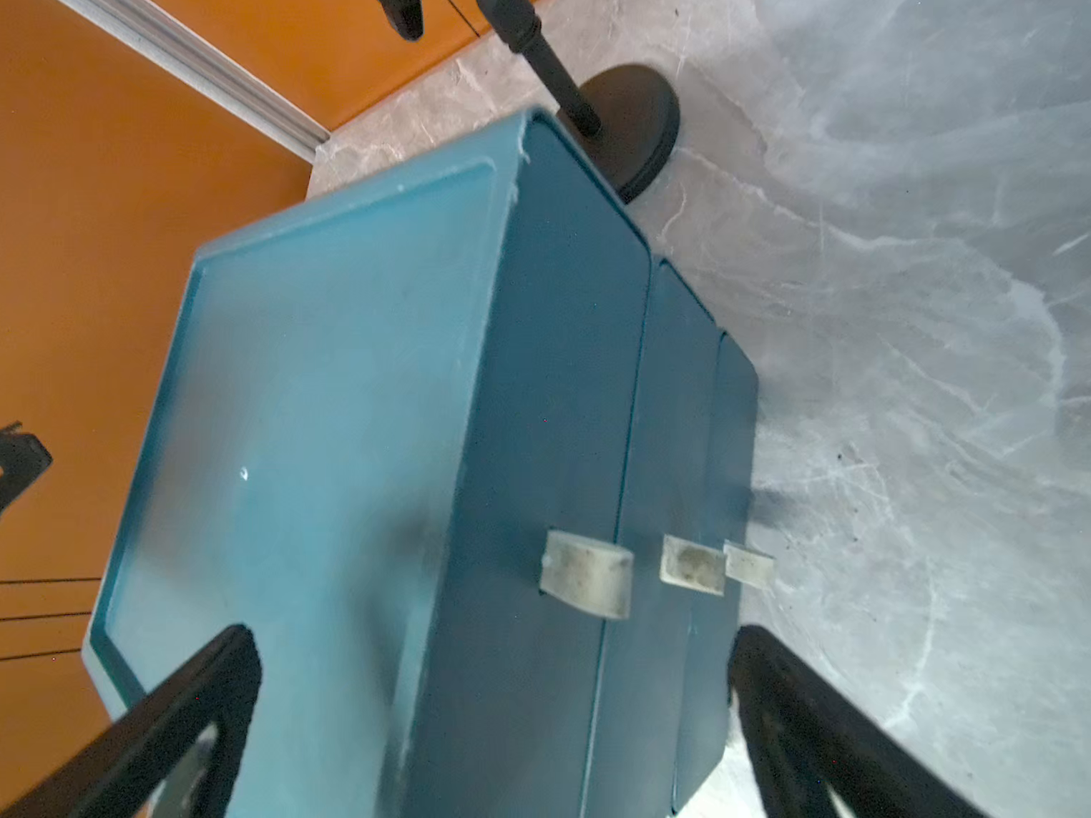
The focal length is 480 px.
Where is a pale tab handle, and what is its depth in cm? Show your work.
Pixel: (588, 569)
Opposite edges: (542, 563), (631, 586)
Span in pixels = √((631 - 542)² + (586 - 563)²) = 92 px
Real span ≈ 2.0 cm
Depth = focal length · real span / span in pixels = 480 · 2.0 / 92 = 10.4 cm
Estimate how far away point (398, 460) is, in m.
0.113
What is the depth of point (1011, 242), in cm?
22.0
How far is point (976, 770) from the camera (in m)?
0.190
